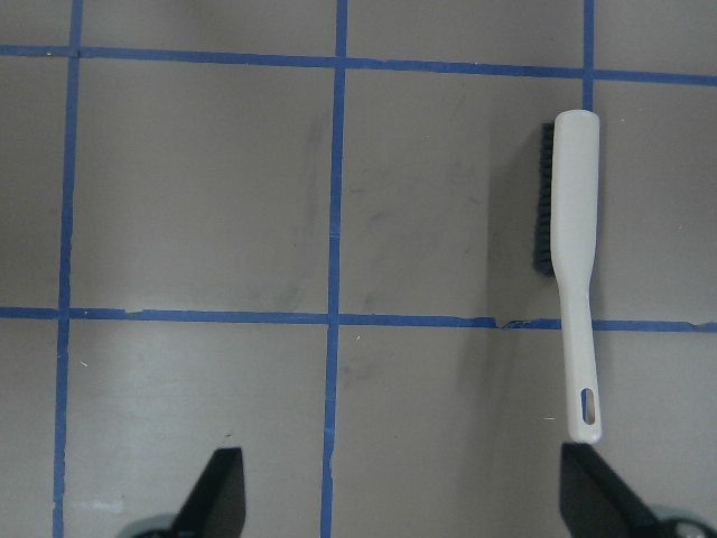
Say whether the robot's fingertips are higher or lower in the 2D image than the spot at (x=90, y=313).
lower
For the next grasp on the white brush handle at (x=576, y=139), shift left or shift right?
right
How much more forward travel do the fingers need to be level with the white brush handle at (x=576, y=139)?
about 29.5 cm
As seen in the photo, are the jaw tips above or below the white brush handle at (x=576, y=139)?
below
